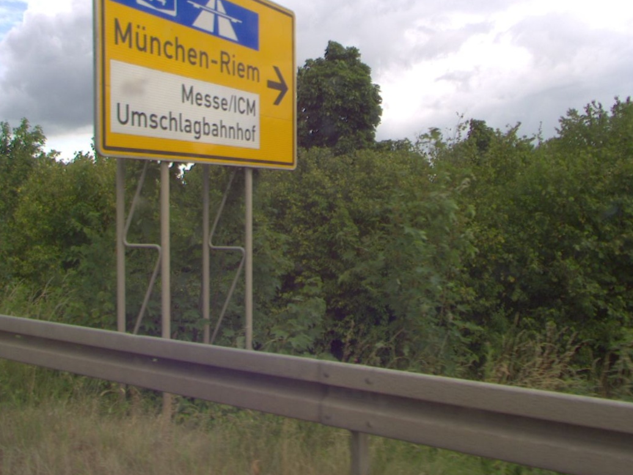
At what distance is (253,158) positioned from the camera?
5.26 meters

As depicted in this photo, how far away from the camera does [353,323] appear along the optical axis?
44.2 ft

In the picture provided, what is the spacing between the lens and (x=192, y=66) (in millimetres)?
4578

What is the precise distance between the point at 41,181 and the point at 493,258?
15114 millimetres

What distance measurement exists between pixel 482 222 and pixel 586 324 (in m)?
2.87

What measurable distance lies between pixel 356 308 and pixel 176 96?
9.53 m

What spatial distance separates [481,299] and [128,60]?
10477 millimetres

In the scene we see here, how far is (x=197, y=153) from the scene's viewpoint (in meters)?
4.66

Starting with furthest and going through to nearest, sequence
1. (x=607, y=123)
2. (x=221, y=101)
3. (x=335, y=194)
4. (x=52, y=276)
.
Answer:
(x=607, y=123)
(x=52, y=276)
(x=335, y=194)
(x=221, y=101)

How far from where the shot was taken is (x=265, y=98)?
544 centimetres

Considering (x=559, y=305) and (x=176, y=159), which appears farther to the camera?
(x=559, y=305)

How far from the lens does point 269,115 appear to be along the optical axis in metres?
5.50

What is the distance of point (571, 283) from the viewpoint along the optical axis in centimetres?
1125

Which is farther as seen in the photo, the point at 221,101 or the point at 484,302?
the point at 484,302

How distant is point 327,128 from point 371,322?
27.8 ft

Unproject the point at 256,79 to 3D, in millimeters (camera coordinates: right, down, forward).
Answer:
(-538, -1369, 5314)

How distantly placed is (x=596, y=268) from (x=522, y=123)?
218 inches

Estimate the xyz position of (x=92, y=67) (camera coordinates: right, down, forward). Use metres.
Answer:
(-1.54, -1.12, 3.98)

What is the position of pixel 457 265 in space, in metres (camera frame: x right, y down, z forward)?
(1.28, 0.24, 5.56)

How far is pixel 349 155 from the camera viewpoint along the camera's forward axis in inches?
740

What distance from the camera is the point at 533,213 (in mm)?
13294

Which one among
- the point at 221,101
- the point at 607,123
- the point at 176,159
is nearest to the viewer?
the point at 176,159

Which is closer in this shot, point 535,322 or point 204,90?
point 204,90
